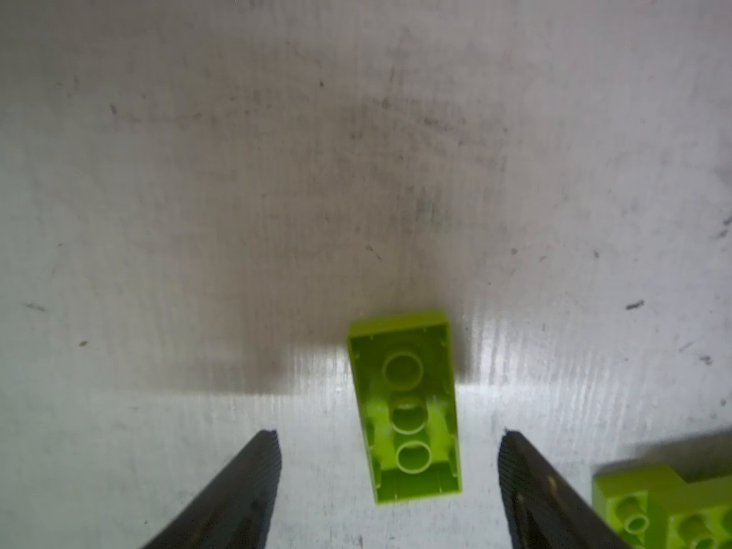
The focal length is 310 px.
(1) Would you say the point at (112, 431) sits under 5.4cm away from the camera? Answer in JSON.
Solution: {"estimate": false}
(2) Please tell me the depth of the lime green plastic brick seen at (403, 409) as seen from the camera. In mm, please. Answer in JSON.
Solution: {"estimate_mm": 100}
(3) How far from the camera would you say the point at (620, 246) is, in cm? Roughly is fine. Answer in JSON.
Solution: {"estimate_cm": 9}
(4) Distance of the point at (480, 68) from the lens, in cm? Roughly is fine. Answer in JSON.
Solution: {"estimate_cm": 8}
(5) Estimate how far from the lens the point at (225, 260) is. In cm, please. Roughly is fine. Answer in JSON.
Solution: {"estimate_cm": 10}
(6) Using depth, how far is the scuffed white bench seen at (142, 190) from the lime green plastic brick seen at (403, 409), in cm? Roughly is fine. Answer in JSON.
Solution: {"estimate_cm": 10}
